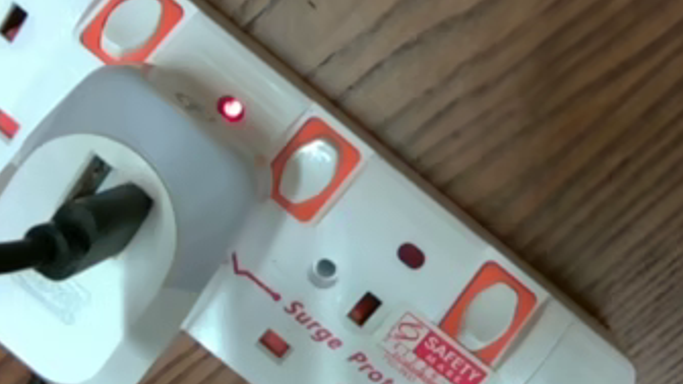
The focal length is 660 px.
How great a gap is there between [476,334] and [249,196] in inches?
2.50

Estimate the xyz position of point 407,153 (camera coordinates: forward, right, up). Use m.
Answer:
(0.176, 0.018, 0.010)

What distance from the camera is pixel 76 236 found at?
10.6 centimetres

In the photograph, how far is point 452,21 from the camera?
0.168m

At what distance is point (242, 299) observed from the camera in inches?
6.31

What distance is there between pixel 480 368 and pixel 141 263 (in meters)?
0.081

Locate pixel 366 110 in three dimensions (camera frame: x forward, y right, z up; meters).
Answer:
(0.175, 0.007, 0.021)

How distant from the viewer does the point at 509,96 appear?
0.555 ft

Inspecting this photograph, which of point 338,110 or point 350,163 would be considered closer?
point 350,163

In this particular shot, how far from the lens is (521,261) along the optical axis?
0.175m

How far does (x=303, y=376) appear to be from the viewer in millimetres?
162

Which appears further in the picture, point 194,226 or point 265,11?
point 265,11

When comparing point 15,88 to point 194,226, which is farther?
point 15,88

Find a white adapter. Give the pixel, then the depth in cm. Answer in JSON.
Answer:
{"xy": [120, 320], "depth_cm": 12.9}

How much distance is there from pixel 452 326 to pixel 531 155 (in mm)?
50

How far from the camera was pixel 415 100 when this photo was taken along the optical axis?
0.173 metres

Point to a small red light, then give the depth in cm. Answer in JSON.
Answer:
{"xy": [230, 106], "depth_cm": 15.4}

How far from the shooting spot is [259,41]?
176mm

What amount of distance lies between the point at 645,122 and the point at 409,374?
0.086 m
